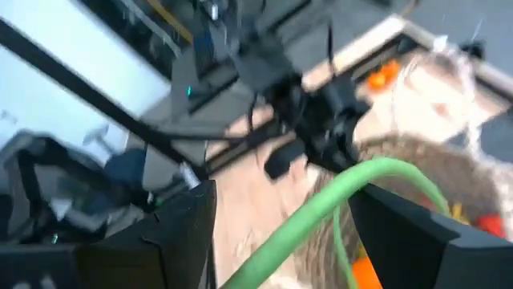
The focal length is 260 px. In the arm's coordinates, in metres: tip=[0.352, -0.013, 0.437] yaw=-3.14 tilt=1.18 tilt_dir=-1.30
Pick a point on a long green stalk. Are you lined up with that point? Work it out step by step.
Long green stalk: pixel (337, 197)
Spot straight below the gripper: below the image
Offset right in the image ≈ 0.022 m
Offset up in the image ≈ -0.016 m (as if seen from straight overhead; perspective puts the point's pixel above the landing spot)
Image right, in the arm's axes = (cos(yaw), sin(yaw)) = (cos(-3.14), sin(-3.14)) = (-1.000, -0.002)
Image up, in the arm's axes = (-sin(yaw), cos(yaw)) = (0.002, -1.000)
Move = offset right × image right + offset up × image up = 0.022 × (-1.000, -0.002) + (-0.016) × (0.002, -1.000) = (-0.022, 0.016) m
New position = tip + move = (0.352, -0.013) + (-0.022, 0.016) = (0.330, 0.003) m
Length of the move = √((-0.022)² + 0.016²) = 0.027 m
Lined up (within 0.02 m)? 0.027 ≥ 0.02, so no
